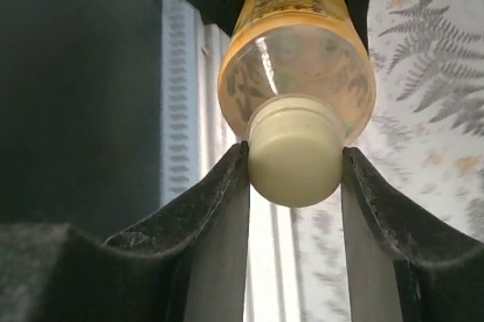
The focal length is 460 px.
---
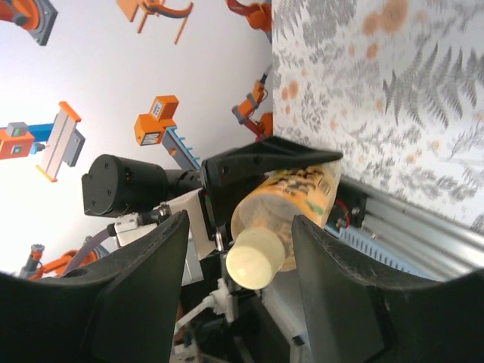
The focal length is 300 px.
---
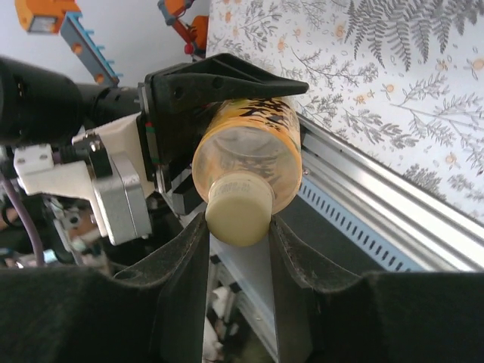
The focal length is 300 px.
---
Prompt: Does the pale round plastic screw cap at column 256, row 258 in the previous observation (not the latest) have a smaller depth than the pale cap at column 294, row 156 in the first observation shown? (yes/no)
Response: No.

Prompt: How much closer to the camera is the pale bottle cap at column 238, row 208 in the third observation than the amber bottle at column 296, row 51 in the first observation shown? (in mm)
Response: 21 millimetres.

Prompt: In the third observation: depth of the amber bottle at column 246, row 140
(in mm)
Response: 171 millimetres.

